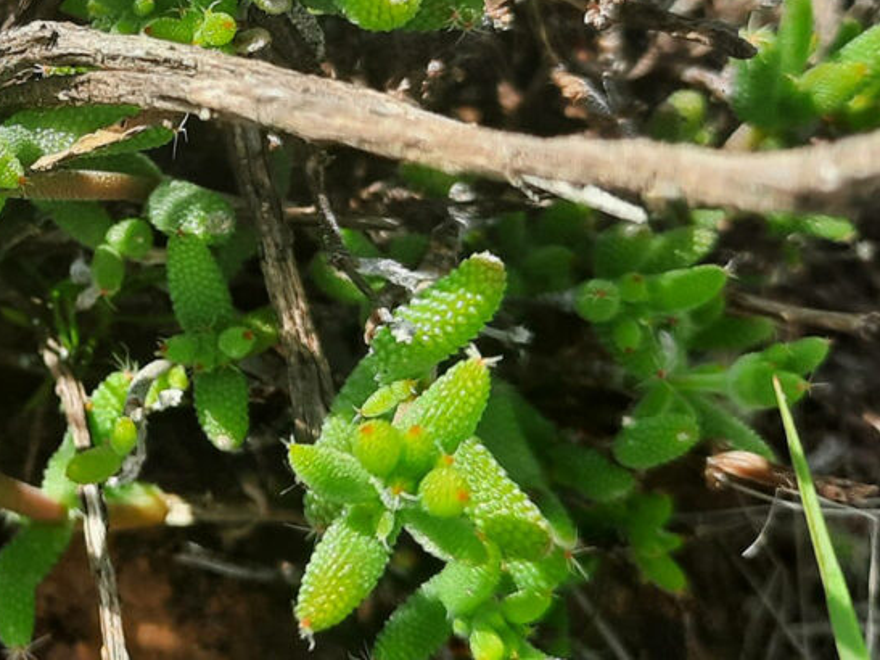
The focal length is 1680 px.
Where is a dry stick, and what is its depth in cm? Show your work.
Position in the image: (283, 284)
Edges: (245, 126), (319, 432)
Size in pixels = √((319 - 245)² + (432 - 126)²) = 315 px
Real size ≈ 2.4 cm
Distance from the camera = focal length × real size / size in pixels = 1680 × 2.4 / 315 = 12.8 cm
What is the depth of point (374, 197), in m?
0.14
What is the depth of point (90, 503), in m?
0.13
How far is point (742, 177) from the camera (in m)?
0.09
